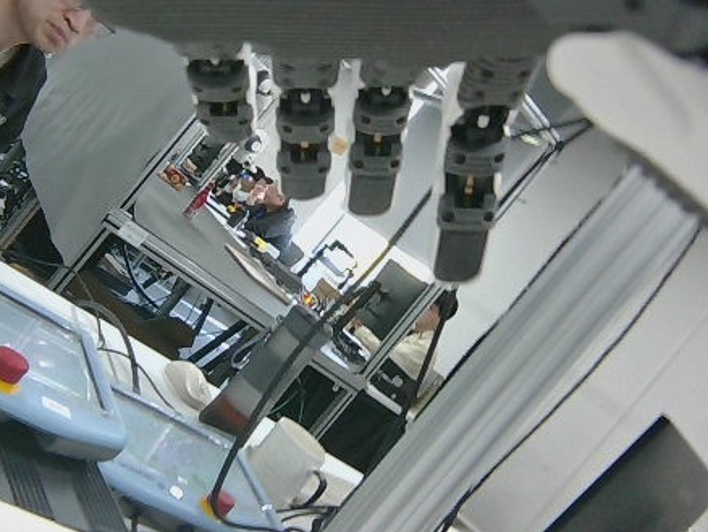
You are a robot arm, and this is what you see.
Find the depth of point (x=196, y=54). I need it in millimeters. 182 mm
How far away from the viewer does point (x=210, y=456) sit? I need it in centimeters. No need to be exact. 92 cm
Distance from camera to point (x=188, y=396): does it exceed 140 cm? No
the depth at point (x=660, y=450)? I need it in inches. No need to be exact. 34 in
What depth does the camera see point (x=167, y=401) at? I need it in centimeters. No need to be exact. 103 cm
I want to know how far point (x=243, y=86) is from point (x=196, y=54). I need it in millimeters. 24 mm
